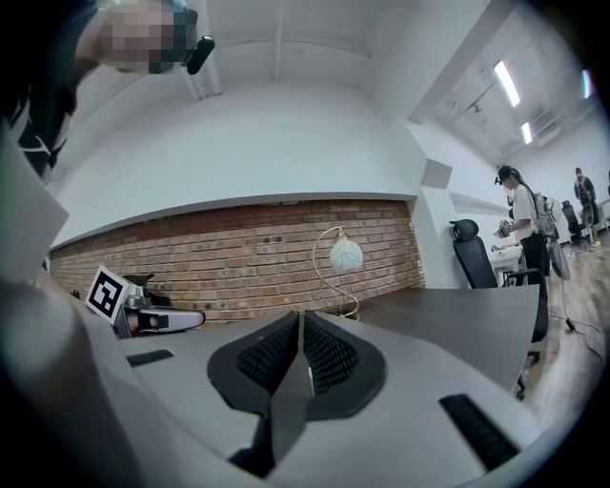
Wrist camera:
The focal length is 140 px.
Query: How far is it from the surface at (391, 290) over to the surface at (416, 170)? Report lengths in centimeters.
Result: About 95 cm apart.
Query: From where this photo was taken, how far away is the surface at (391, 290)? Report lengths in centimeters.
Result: It's about 88 cm away.
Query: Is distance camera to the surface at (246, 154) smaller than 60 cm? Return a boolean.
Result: False
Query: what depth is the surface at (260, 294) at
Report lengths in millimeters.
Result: Roughly 777 mm.
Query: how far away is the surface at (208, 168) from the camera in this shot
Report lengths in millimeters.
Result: It's 781 mm away.
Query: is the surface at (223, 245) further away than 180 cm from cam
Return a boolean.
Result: False
